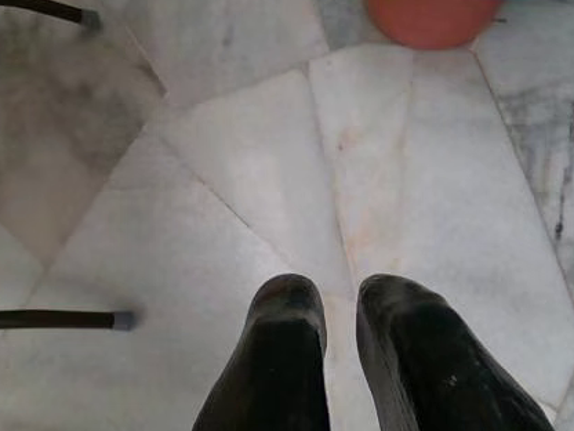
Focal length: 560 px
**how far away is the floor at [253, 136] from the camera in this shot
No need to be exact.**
78 cm

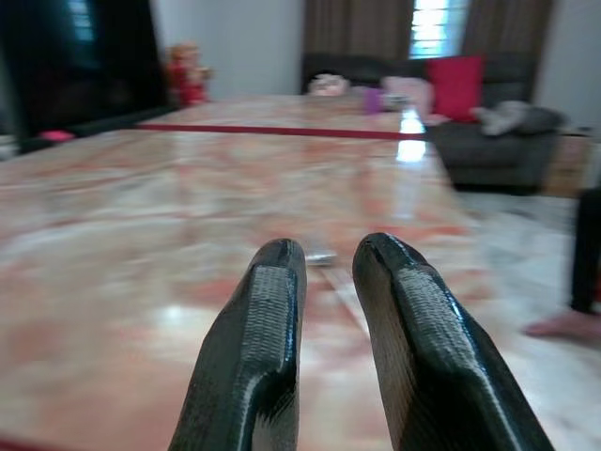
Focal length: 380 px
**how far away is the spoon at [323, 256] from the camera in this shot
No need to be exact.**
40 cm

